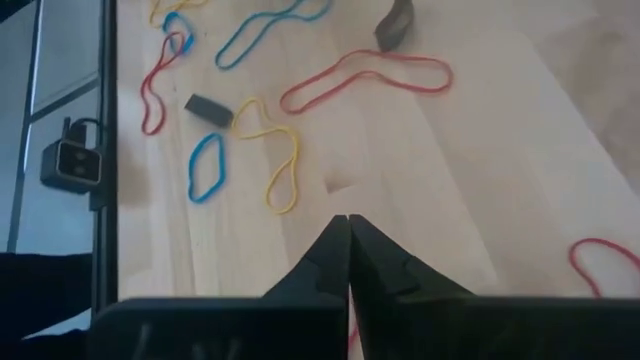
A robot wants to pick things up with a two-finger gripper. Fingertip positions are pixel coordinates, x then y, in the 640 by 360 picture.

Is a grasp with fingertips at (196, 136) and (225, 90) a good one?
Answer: Yes

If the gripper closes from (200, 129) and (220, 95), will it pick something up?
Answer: Yes

